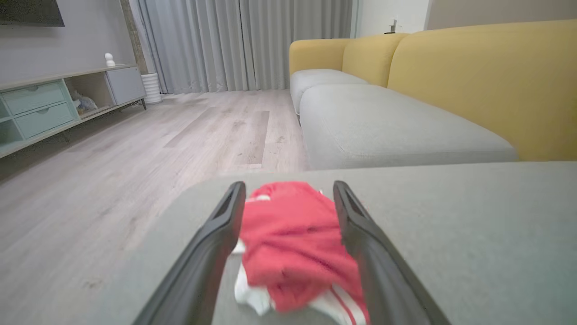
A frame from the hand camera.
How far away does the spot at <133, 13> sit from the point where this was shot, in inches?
110.4
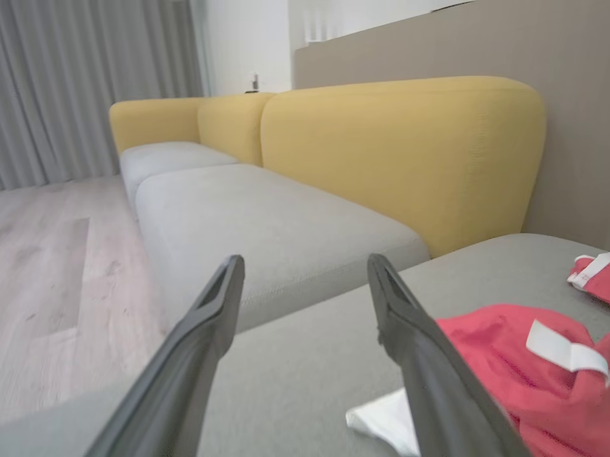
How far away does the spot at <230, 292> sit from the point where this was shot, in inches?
3.4
